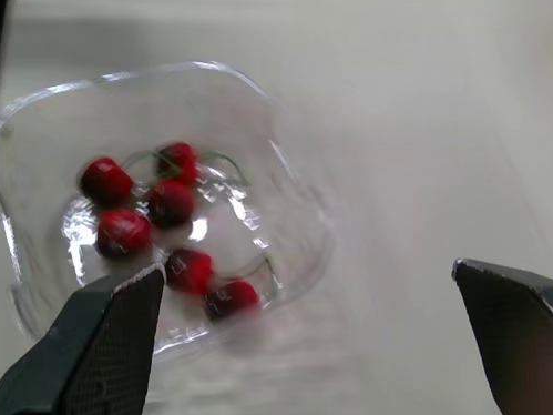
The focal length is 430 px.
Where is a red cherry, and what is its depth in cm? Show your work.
Location: (105, 182)
Opposite edges: (87, 166), (123, 201)
Span in the image = √((123 − 87)² + (201 − 166)²) = 50 px
Actual span ≈ 3.1 cm
Depth = focal length × actual span ÷ span in the image = 430 × 3.1 ÷ 50 = 26.7 cm
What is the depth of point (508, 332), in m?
0.080
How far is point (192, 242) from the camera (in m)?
0.281
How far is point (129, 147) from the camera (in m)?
0.308
